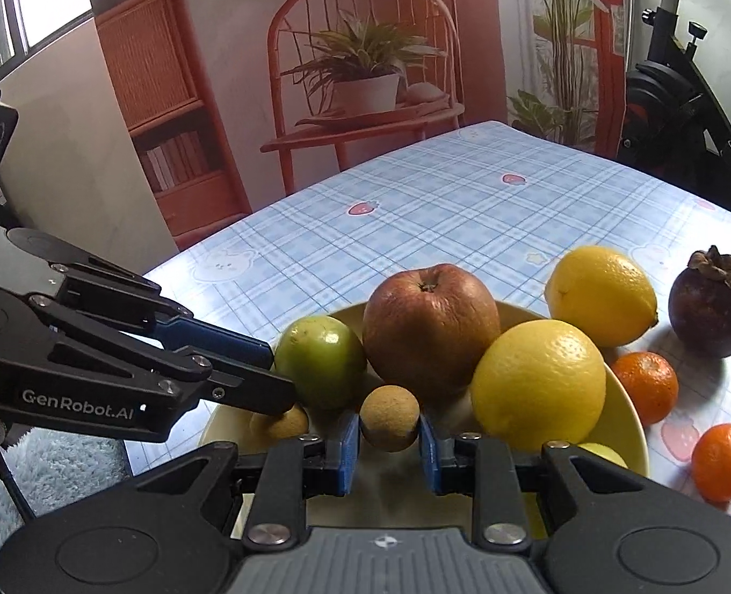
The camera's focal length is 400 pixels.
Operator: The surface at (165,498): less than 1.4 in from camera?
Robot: no
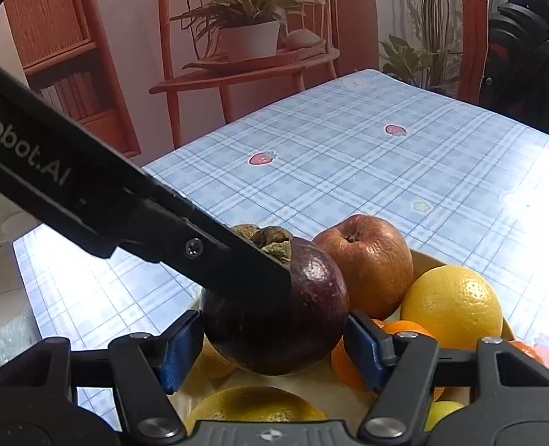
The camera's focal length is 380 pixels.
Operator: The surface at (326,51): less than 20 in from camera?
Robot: no
